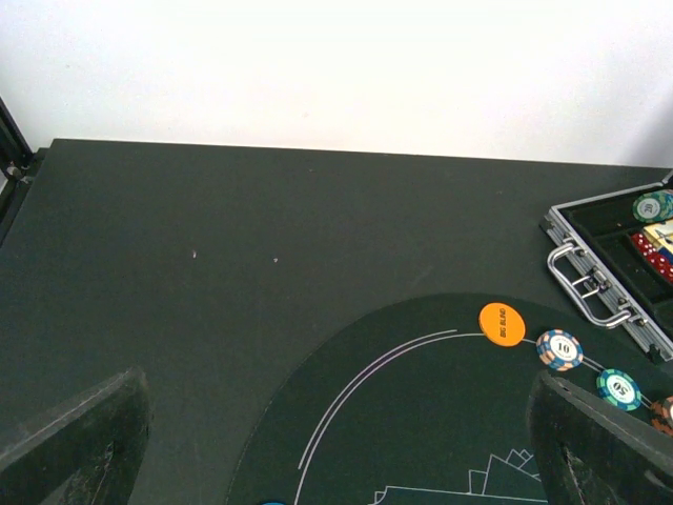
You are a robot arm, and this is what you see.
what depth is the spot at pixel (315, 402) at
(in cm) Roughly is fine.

~36 centimetres

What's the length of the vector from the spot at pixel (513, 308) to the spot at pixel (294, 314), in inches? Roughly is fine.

~9 inches

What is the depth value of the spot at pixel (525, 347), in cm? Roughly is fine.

~42 centimetres

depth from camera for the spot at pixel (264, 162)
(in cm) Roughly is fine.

~54 centimetres

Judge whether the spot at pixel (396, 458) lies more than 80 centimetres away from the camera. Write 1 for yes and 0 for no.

0

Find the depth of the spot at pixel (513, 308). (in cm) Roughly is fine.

~45 centimetres

